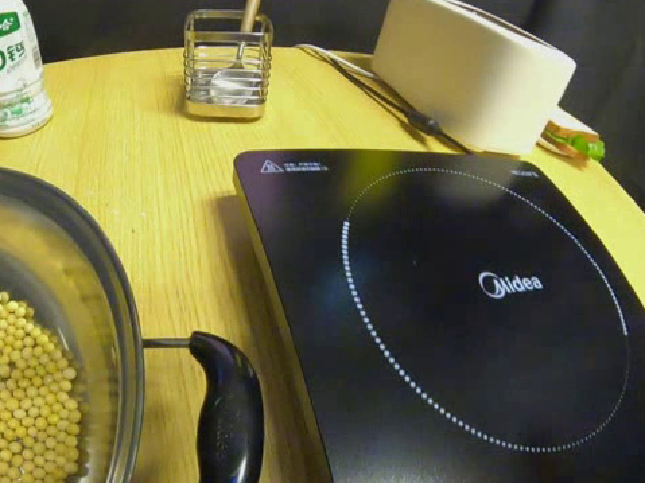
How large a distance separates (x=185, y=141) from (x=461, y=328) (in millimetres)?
277

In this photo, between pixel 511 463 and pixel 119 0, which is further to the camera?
pixel 119 0

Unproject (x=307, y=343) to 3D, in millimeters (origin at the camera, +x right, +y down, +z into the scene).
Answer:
(-5, 47, 173)

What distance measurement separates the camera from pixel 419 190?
0.872 ft

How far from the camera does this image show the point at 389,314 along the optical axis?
0.192 m

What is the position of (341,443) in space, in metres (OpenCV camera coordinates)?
(0.011, 0.083, 0.145)

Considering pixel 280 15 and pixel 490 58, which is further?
pixel 280 15

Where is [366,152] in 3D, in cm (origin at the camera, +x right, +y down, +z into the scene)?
(3.2, -6.7, 28.4)

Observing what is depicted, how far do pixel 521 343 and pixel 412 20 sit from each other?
0.405m

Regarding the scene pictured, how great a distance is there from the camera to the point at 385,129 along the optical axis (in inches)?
16.97

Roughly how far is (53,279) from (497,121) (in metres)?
0.398

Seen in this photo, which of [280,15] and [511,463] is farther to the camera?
[280,15]

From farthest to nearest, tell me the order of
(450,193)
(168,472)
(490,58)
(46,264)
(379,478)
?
(490,58), (450,193), (46,264), (168,472), (379,478)

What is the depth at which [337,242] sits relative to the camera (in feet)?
0.711

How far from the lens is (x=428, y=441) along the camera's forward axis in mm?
152

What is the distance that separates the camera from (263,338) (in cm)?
22.3

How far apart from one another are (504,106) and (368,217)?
9.62 inches

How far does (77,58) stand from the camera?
514 millimetres

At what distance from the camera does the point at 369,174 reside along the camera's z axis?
0.265 m

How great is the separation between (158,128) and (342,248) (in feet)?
0.802

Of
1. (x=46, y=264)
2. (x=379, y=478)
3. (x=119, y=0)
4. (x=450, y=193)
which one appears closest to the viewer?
(x=379, y=478)

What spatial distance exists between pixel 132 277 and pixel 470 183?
0.233 m

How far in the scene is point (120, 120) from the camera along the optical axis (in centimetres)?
36.3
